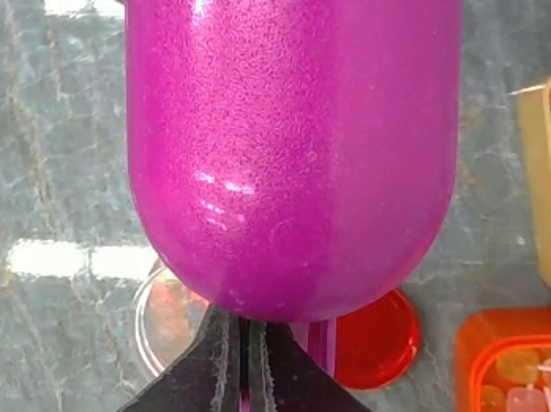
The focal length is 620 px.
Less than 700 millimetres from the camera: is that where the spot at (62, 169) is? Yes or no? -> yes
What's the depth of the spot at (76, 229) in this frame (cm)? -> 37.3 centimetres
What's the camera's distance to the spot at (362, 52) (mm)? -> 86 millimetres
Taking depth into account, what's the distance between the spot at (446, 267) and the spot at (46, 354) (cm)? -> 25.1 centimetres
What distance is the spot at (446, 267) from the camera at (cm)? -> 34.8 centimetres
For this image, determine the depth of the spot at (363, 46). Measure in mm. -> 86 millimetres
